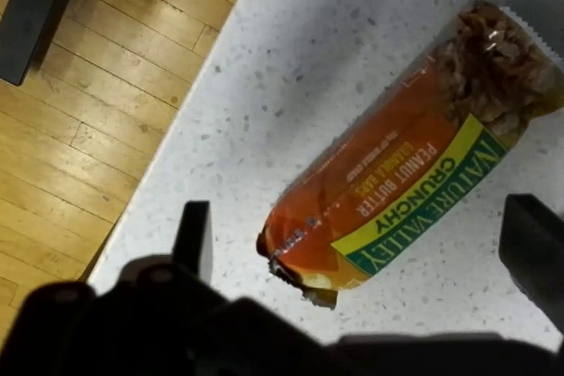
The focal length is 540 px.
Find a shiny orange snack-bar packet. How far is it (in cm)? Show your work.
Location: (446, 121)
Endpoints: (271, 268), (539, 40)
Size in pixels = sqrt((539 - 271)^2 + (268 - 40)^2) = 352 px
Actual size: about 11.4 cm
Depth = focal length * actual size / size in pixels = 540 * 11.4 / 352 = 17.5 cm
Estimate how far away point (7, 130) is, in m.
1.070
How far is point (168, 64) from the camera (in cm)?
103.8
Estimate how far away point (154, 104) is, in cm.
106.2
